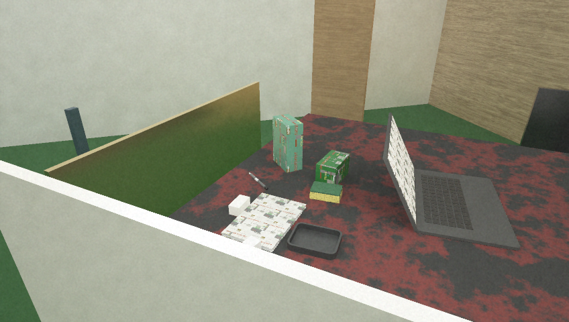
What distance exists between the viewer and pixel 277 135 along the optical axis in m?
1.154

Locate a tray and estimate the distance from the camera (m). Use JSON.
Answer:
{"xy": [315, 241], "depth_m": 0.833}

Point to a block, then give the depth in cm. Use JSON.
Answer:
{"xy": [239, 205], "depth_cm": 92.4}

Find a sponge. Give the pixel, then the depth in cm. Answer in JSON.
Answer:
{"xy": [326, 192], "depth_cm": 98.1}

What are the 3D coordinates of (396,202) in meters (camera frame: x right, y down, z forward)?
(0.317, 0.117, 0.990)

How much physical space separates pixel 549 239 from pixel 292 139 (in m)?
0.715

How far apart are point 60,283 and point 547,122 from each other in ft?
7.695

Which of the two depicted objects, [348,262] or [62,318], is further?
[348,262]

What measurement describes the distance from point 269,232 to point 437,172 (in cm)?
60.8

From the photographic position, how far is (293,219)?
89.8cm

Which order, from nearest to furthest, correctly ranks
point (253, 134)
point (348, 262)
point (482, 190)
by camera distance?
point (348, 262)
point (482, 190)
point (253, 134)

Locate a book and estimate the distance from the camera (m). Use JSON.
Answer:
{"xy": [265, 221], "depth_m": 0.893}

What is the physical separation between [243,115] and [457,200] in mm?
1039

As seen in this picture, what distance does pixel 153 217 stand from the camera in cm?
39.1

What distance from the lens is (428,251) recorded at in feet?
2.636

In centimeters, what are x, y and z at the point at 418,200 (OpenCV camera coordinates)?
(37.3, 10.9, 97.7)

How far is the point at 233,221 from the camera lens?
89.1cm

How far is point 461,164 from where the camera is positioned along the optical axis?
1200 millimetres

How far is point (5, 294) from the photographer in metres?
1.498

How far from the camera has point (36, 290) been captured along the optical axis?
61.8 centimetres

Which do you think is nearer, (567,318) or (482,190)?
(567,318)
